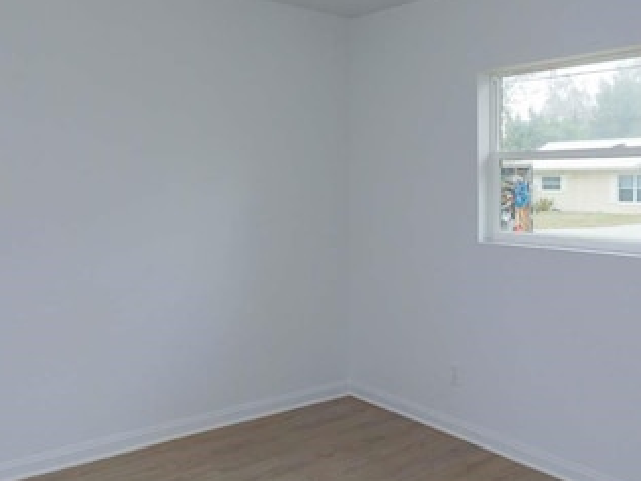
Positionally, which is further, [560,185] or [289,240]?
[289,240]

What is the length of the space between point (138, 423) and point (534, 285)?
2268mm

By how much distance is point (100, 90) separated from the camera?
3.28 m

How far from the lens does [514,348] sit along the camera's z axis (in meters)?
3.55

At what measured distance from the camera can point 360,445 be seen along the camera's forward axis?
145 inches

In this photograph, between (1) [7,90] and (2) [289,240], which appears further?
(2) [289,240]

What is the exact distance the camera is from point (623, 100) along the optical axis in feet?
10.3

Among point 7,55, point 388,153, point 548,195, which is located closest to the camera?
point 7,55

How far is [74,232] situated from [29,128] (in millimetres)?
563

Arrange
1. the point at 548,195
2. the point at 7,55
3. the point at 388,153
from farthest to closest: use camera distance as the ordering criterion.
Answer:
1. the point at 388,153
2. the point at 548,195
3. the point at 7,55

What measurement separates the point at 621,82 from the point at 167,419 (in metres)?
2.96

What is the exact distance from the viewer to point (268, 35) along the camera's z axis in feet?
13.1

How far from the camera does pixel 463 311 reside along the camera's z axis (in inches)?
150

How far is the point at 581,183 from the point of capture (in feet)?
11.0

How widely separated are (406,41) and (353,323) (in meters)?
1.92

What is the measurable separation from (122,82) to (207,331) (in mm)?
1524

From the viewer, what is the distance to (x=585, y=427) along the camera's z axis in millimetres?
3260

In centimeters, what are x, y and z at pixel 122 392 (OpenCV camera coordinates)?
(-109, 83, 346)

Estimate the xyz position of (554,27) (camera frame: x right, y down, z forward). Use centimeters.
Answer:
(116, -107, 328)

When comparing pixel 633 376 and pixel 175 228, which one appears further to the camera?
pixel 175 228

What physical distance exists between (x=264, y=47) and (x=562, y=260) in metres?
2.14

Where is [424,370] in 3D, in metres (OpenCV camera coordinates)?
(0.63, 0.80, 4.04)

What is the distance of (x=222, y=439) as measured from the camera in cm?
369
